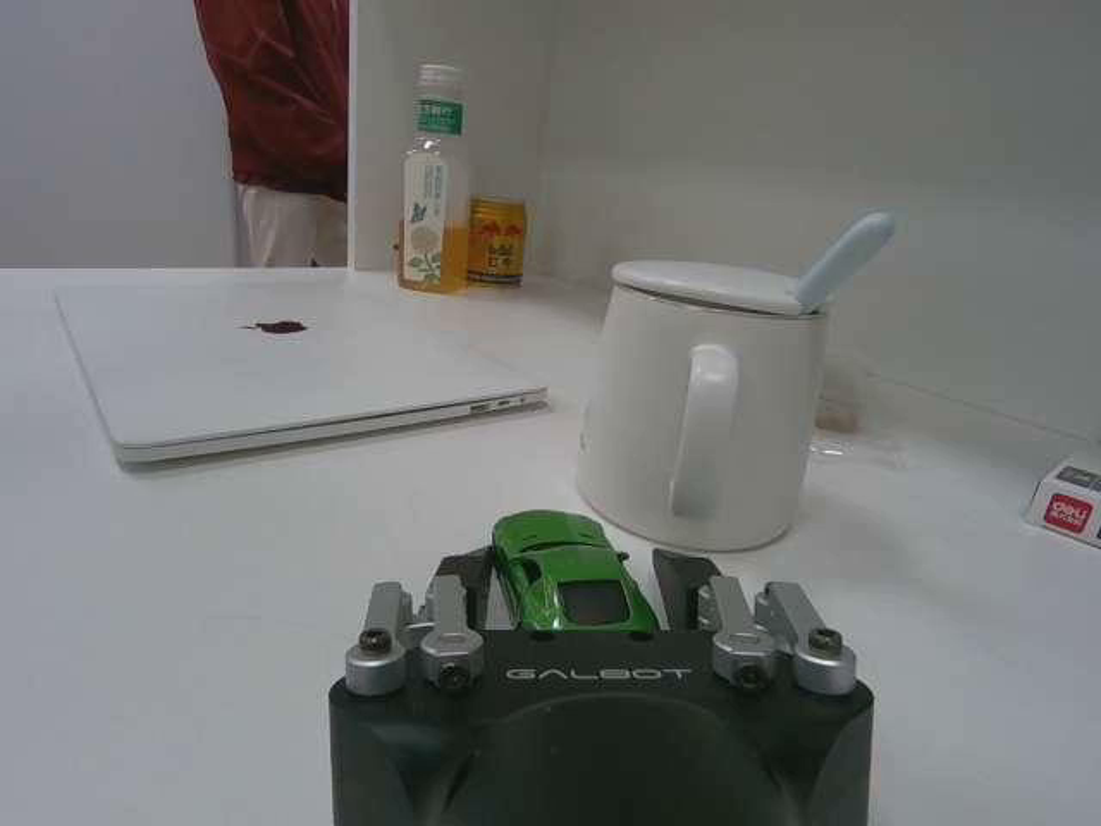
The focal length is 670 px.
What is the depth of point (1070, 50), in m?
0.41
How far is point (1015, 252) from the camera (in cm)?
45.0
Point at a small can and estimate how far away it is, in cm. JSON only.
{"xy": [496, 241], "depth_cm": 69.2}
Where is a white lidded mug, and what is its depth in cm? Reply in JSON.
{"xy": [707, 405], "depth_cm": 20.6}
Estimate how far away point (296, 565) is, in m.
0.22
